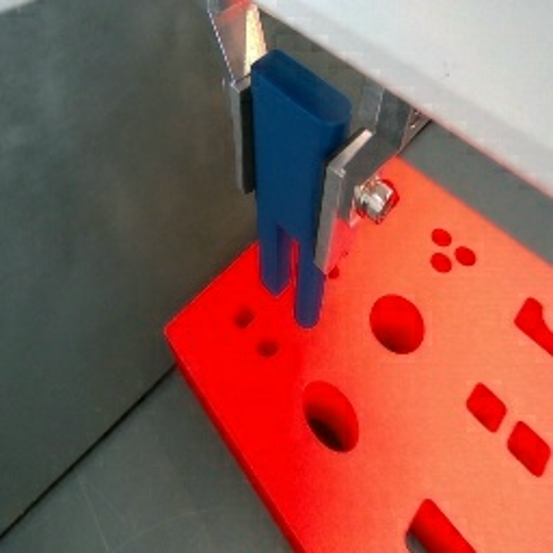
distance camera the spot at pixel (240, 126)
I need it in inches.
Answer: I'd say 5.1 in.
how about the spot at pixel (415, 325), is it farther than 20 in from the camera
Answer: Nope
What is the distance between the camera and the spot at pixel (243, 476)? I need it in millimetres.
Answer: Approximately 233 mm.
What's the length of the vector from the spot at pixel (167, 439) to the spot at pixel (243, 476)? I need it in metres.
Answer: About 0.060 m, straight-line.
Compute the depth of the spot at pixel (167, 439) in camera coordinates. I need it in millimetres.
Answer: 246 mm or so.
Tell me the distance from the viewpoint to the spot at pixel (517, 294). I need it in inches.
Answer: 9.3 in from the camera.
